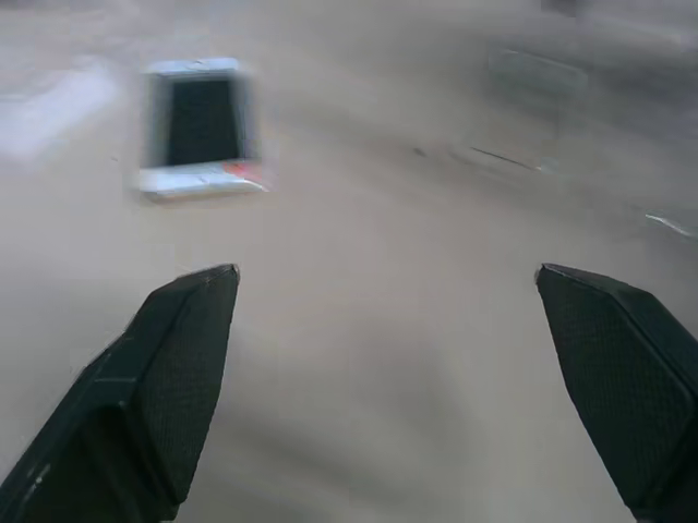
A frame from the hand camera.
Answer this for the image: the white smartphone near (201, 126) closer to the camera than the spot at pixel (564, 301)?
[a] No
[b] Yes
a
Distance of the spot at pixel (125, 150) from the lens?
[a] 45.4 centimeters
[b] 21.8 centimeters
b
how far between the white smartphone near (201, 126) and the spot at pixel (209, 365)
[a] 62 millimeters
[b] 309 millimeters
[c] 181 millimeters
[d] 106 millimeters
c
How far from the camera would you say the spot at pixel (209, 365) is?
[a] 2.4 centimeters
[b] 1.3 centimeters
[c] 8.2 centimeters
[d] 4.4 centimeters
c
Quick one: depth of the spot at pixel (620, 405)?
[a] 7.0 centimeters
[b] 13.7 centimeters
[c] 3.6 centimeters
a
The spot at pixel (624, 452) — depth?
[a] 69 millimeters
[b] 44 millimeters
a
